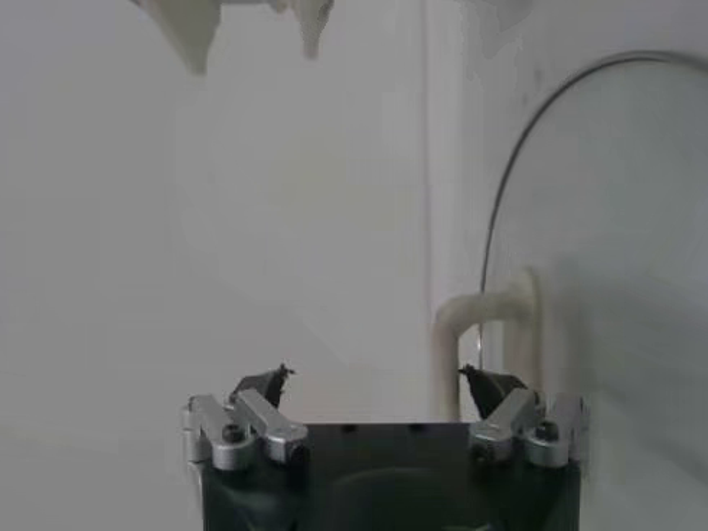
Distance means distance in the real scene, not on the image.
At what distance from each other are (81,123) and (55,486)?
0.437 meters

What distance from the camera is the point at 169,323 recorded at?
1.866ft

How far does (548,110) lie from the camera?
25.7 centimetres

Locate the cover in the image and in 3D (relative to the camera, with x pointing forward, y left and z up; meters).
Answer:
[652,259], at (0.179, -0.113, 0.002)

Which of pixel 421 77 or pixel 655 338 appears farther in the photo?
pixel 421 77

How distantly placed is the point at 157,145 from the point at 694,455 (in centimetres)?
56.7

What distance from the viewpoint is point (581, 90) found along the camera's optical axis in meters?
0.223

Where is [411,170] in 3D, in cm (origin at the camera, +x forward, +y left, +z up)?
(57.0, -6.9, 11.3)

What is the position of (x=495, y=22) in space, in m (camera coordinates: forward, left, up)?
(0.328, -0.098, 0.168)

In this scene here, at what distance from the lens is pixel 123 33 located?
54.7 cm

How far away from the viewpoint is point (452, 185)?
45.0 cm

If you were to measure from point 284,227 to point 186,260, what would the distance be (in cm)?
12.4

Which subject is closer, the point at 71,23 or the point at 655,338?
the point at 655,338

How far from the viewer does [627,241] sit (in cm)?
19.3

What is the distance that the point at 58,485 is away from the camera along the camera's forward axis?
56.7cm

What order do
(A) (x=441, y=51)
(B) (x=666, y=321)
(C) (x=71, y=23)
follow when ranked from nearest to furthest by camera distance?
(B) (x=666, y=321)
(A) (x=441, y=51)
(C) (x=71, y=23)

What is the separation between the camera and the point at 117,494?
1.883 feet

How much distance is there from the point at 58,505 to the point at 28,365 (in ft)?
0.576
